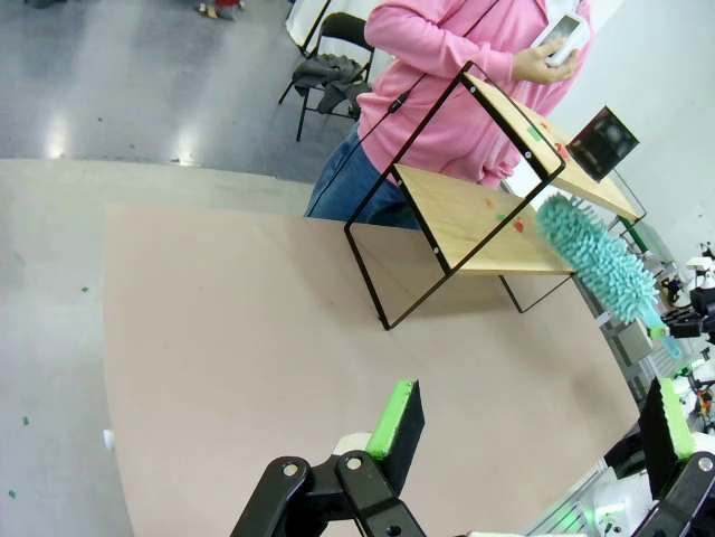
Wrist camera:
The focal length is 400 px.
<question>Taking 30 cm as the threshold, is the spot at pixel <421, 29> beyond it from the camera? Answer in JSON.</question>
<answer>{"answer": true}</answer>
